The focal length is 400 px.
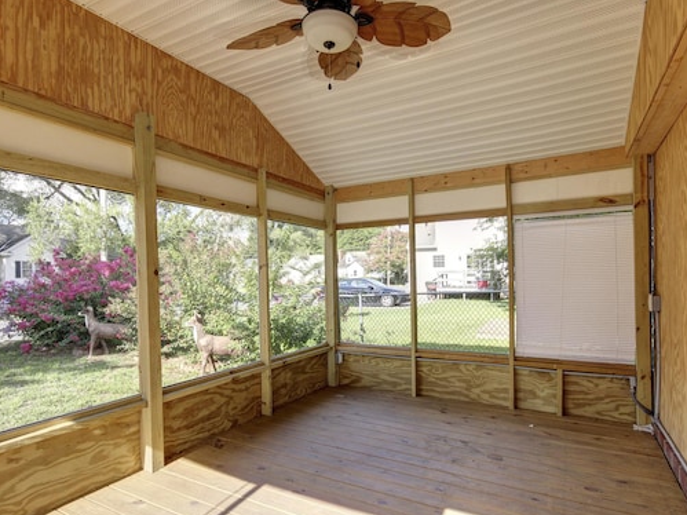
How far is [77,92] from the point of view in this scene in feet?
8.34

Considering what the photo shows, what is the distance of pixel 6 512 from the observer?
2.14 m

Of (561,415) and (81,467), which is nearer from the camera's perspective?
(81,467)

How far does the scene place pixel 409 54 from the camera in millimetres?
2684

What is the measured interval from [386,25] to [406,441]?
2993mm

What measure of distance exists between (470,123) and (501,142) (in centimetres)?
42

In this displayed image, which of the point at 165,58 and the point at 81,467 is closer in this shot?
the point at 81,467

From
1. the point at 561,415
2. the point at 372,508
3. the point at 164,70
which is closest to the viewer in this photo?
the point at 372,508

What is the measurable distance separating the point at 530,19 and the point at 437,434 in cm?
319

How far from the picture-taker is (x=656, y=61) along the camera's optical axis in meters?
2.28

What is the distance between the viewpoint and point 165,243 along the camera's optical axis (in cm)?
318

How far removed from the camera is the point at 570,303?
12.9ft

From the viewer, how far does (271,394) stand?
160 inches

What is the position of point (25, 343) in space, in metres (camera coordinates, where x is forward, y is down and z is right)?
(2.36, 0.51, -1.89)

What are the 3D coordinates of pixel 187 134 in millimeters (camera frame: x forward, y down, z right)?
(3288, -1001, -1270)

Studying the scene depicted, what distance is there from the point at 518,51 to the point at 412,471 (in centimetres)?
308

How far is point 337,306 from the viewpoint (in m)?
5.15

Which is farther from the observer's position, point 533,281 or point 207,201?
point 533,281

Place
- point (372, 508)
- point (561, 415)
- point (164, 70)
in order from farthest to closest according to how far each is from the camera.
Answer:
point (561, 415) > point (164, 70) > point (372, 508)

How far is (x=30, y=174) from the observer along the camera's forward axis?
2.35 metres

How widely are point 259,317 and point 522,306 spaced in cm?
270

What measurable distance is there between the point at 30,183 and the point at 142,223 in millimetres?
679

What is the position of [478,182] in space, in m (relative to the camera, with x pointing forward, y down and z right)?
(4.36, -0.80, 1.45)
